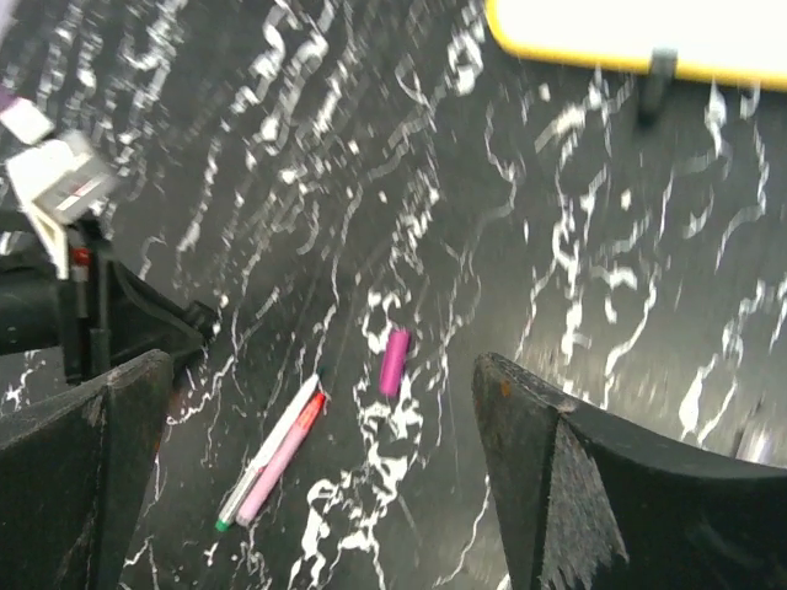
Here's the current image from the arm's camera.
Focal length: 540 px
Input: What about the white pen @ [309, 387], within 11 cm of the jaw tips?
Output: no
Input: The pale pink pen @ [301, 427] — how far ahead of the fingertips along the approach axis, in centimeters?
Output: The pale pink pen @ [301, 427] is 8.4 cm ahead.
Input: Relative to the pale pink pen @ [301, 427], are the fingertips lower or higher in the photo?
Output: The fingertips are higher in the photo.
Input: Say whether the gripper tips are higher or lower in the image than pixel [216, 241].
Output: In the image, the gripper tips appear lower than pixel [216, 241].
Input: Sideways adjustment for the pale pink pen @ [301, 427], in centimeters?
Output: I'd say 2.2 cm to the left.
